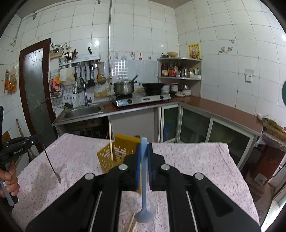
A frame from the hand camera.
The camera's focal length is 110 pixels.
Verify: the surface at (215, 86) has smaller depth from the camera than the holder near (114, 153). Return JSON.
Answer: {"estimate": false}
Along the viewing direction, how far away is the surface at (88, 38) in m? Return JSON.
Answer: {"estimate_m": 1.13}
Work out how far the surface at (190, 163) is from the camera's viewpoint. In m, please. Return JSON.
Answer: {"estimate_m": 0.42}
What distance separates the surface at (139, 62) from the camera in m? Return JSON.
Answer: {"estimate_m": 1.60}
what depth is the surface at (169, 28) at
In m, please. Return JSON.
Answer: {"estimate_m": 1.57}
What's the depth to the surface at (99, 95) in m? Return JSON.
Answer: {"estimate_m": 1.44}
Check: the surface at (198, 70) nearer than 2 m to camera? Return JSON.
Answer: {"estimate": true}
